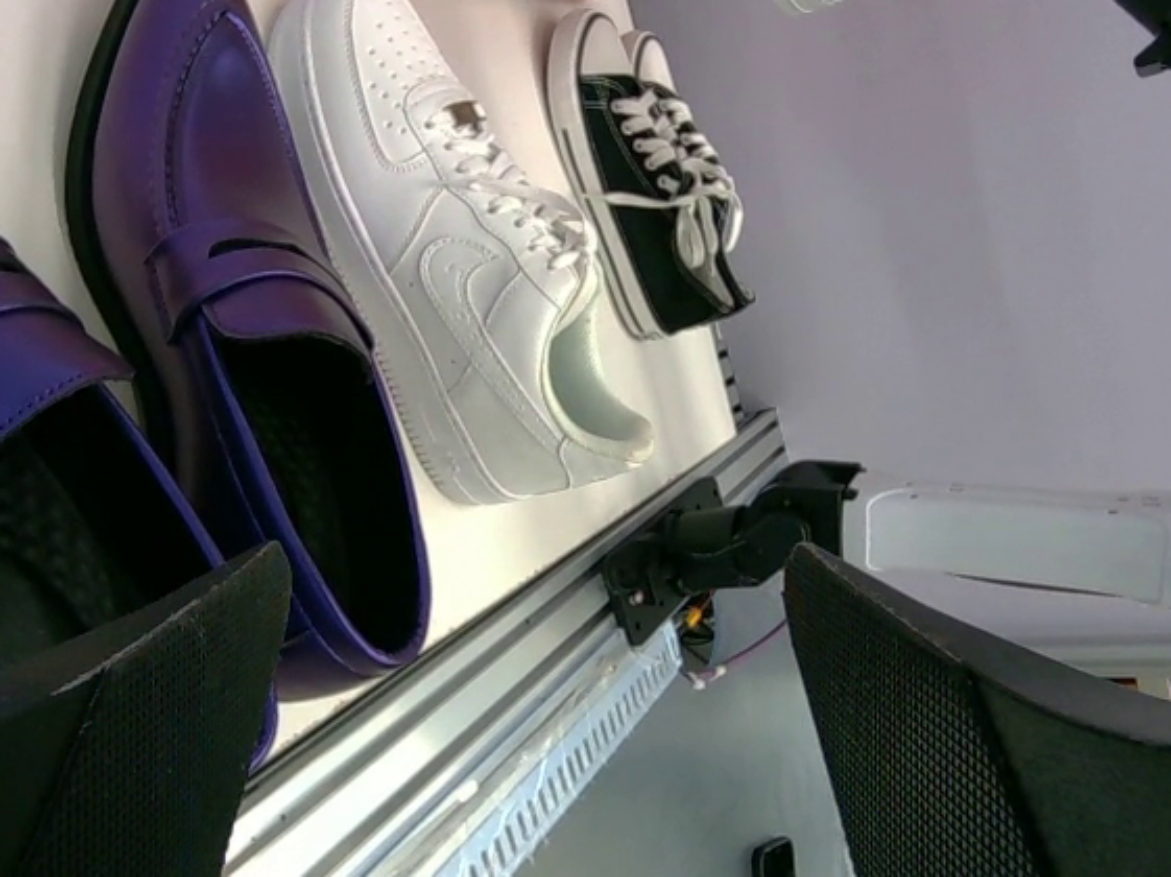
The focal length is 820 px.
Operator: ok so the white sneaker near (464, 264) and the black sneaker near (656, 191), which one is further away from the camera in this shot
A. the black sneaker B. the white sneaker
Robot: A.
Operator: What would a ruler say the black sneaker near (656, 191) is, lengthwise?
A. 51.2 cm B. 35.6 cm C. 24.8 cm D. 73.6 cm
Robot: C.
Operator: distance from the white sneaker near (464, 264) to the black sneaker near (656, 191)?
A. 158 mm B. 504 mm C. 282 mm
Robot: C.
